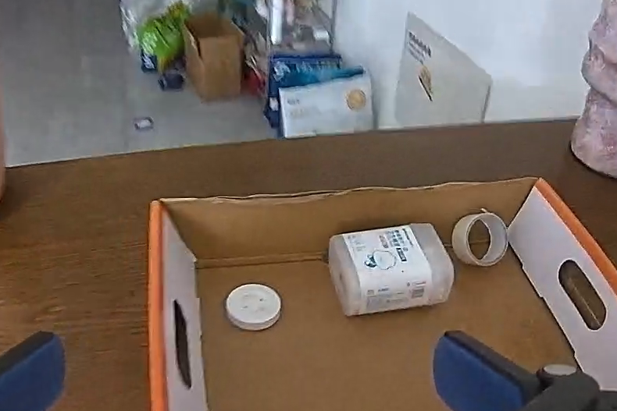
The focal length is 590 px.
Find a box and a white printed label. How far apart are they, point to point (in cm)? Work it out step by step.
Box: at (325, 401), depth ≈ 37.3 cm
White printed label: at (394, 271), depth ≈ 41.7 cm
Gap across the image ≈ 10.0 cm
Depth gap = 41.7 - 37.3 = 4.4 cm
Straight-line distance = √(gap across the image² + depth gap²) = √(10.0² + 4.4²) = 10.9 cm
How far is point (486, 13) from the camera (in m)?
1.206
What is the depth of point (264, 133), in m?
2.131
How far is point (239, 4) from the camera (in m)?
2.365
